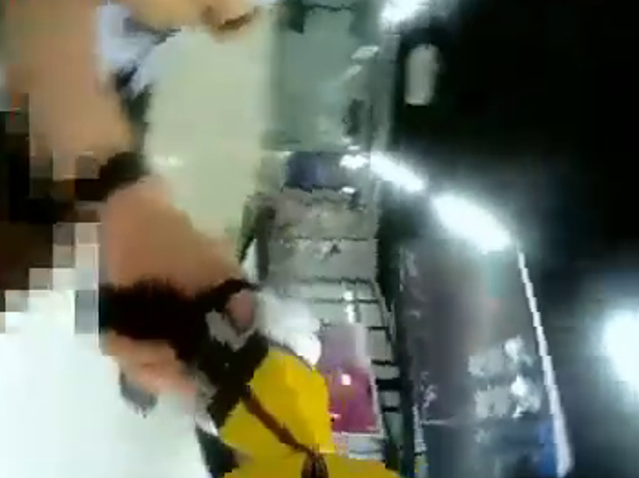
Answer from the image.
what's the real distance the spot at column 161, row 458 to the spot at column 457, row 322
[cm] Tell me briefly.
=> ~65 cm
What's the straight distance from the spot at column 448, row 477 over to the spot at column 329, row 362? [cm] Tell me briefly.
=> Roughly 36 cm in a straight line.
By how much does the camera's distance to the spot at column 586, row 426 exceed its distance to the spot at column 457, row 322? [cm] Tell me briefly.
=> Just about 90 cm.
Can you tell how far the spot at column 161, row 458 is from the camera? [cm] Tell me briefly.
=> About 49 cm.
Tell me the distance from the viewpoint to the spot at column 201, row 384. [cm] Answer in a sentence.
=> The camera is 16 cm from the spot at column 201, row 384.
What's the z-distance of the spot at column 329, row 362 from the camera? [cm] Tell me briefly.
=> 83 cm or so.
